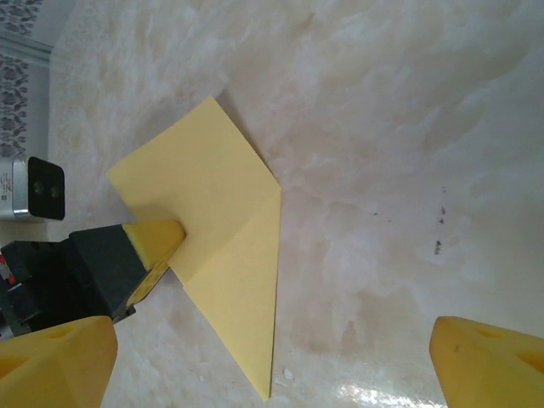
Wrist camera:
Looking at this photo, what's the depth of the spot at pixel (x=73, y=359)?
That's 76 millimeters.
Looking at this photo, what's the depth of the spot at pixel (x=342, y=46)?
That's 187 millimeters.
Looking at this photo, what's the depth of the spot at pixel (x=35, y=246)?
That's 199 millimeters.
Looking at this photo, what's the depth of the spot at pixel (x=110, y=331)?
That's 92 millimeters.
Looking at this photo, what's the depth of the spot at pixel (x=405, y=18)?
That's 161 millimeters.
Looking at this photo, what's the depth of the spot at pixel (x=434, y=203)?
That's 148 millimeters.
